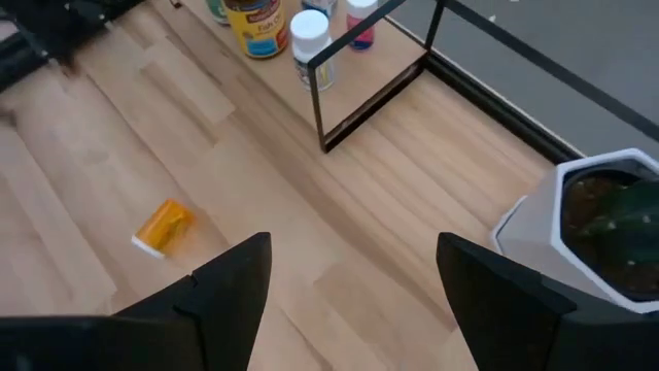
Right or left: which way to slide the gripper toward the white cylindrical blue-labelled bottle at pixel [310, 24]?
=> left
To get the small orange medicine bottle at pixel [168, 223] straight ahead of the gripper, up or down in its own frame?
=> down
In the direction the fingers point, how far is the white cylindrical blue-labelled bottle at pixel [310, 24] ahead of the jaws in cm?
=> about 32.3cm
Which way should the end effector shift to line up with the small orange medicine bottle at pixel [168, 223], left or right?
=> left
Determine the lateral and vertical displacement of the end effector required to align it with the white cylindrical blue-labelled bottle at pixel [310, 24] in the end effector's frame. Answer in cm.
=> left 3.0cm and up 9.7cm
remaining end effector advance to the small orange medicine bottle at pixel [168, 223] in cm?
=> about 28.0cm
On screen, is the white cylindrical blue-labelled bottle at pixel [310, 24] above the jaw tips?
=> yes
